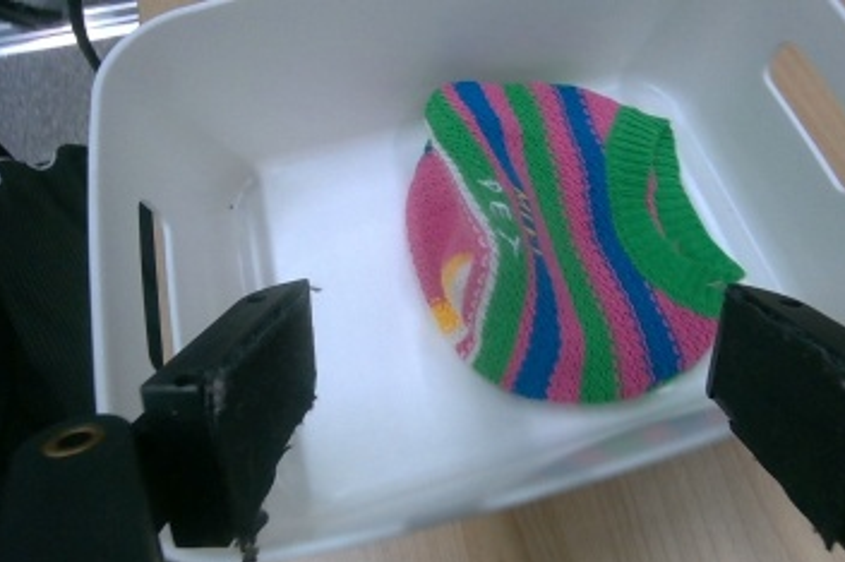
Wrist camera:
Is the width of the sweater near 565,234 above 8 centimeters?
yes
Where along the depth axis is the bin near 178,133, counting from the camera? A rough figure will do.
23 centimeters
